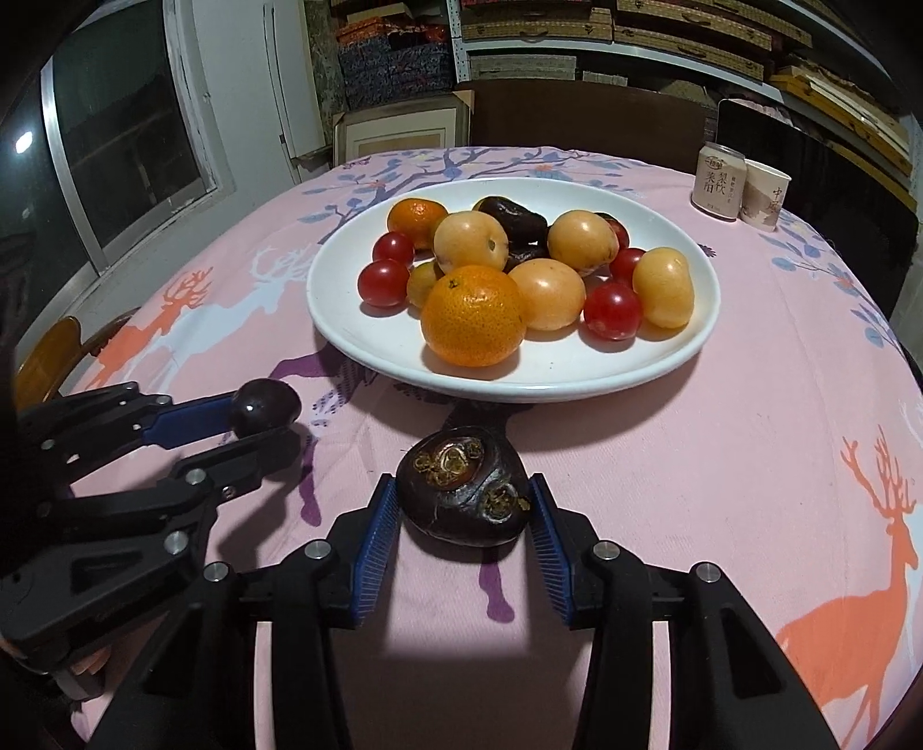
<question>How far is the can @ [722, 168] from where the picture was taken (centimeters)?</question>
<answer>From the viewpoint of this photo, the can @ [722, 168] is 26.2 cm away.</answer>
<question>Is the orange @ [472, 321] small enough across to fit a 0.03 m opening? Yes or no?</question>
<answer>No</answer>
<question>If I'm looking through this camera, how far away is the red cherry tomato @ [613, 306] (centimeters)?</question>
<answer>From the lens, the red cherry tomato @ [613, 306] is about 15.8 cm away.</answer>
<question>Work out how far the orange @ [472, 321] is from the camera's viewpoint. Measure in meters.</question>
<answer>The distance from the camera to the orange @ [472, 321] is 0.141 m.</answer>
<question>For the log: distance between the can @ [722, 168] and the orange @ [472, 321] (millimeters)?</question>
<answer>The segment joining the can @ [722, 168] and the orange @ [472, 321] has a length of 391 mm.</answer>
